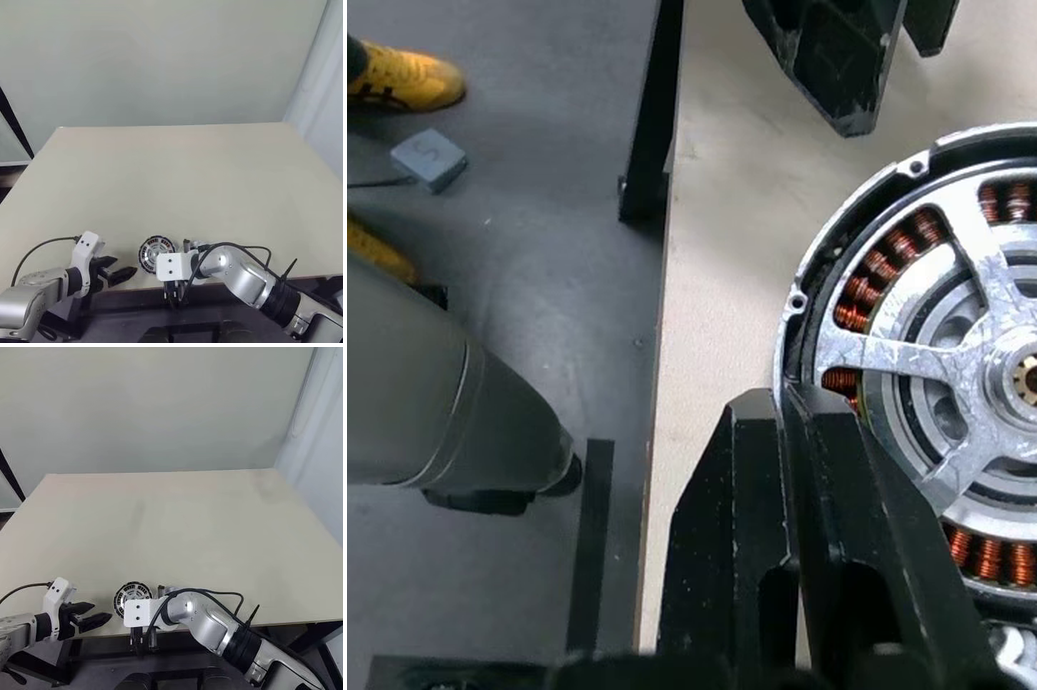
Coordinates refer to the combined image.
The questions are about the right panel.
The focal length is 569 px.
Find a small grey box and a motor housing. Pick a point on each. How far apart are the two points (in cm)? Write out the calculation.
Small grey box: pixel (431, 155), depth ≈ 81.6 cm
Motor housing: pixel (871, 296), depth ≈ 11.0 cm
Offset across the image ≈ 51.7 cm
Depth offset = 81.6 - 11.0 = 70.6 cm
Straight-line distance = √(offset across the image² + depth offset²) = √(51.7² + 70.6²) = 87.5 cm
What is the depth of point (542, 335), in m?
0.798
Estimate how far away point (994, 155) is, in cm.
10.9
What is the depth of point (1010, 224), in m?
0.108
